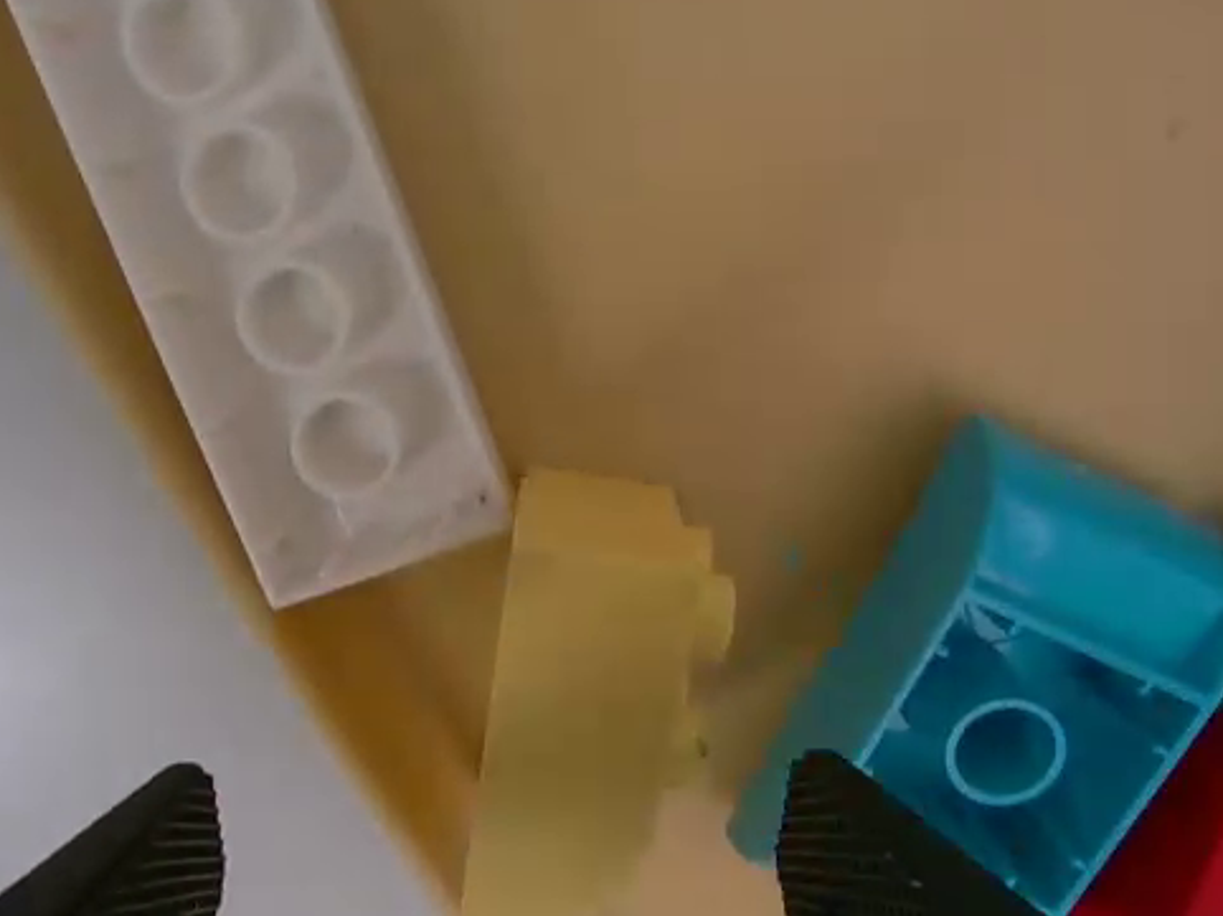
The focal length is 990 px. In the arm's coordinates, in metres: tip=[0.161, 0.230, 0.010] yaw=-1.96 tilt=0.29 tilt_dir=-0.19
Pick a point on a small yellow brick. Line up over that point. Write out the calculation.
Small yellow brick: pixel (582, 701)
Going straight down, the gripper lands at: (511, 745)
Gap right in the image: about 0.008 m
Gap up in the image: about 0.005 m
Image right, in the arm's axes = (cos(yaw), sin(yaw)) = (cos(-1.96), sin(-1.96)) = (-0.379, -0.925)
Image up, in the arm's axes = (-sin(yaw), cos(yaw)) = (0.925, -0.379)
Move = gap right * image right + gap up * image up = 0.008 * (-0.379, -0.925) + 0.005 * (0.925, -0.379) = (0.002, -0.009) m
Target = tip + move = (0.161, 0.230) + (0.002, -0.009) = (0.163, 0.221) m
Length of the move = sqrt(0.002^2 + (-0.009)^2) = 0.009 m
Lined up to begin with (within 0.02 m)? 0.009 < 0.02, so yes
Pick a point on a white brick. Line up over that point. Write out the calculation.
White brick: pixel (229, 176)
Going straight down, the gripper lands at: (511, 745)
Gap right in the image: about -0.032 m
Gap up in the image: about 0.063 m
Image right, in the arm's axes = (cos(yaw), sin(yaw)) = (cos(-1.96), sin(-1.96)) = (-0.379, -0.925)
Image up, in the arm's axes = (-sin(yaw), cos(yaw)) = (0.925, -0.379)
Move = gap right * image right + gap up * image up = -0.032 * (-0.379, -0.925) + 0.063 * (0.925, -0.379) = (0.070, 0.006) m
Target = tip + move = (0.161, 0.230) + (0.070, 0.006) = (0.231, 0.236) m
Length of the move = sqrt(0.070^2 + 0.006^2) = 0.070 m
Lined up to begin with (within 0.02 m)? 0.070 >= 0.02, so no
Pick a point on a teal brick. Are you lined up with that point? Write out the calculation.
Teal brick: pixel (1011, 673)
Going straight down, the gripper lands at: (511, 745)
Gap right in the image: about 0.057 m
Gap up in the image: about 0.006 m
Image right, in the arm's axes = (cos(yaw), sin(yaw)) = (cos(-1.96), sin(-1.96)) = (-0.379, -0.925)
Image up, in the arm's axes = (-sin(yaw), cos(yaw)) = (0.925, -0.379)
Move = gap right * image right + gap up * image up = 0.057 * (-0.379, -0.925) + 0.006 * (0.925, -0.379) = (-0.016, -0.055) m
Target = tip + move = (0.161, 0.230) + (-0.016, -0.055) = (0.145, 0.175) m
Length of the move = sqrt((-0.016)^2 + (-0.055)^2) = 0.057 m
Lined up (within 0.02 m)? 0.057 >= 0.02, so no
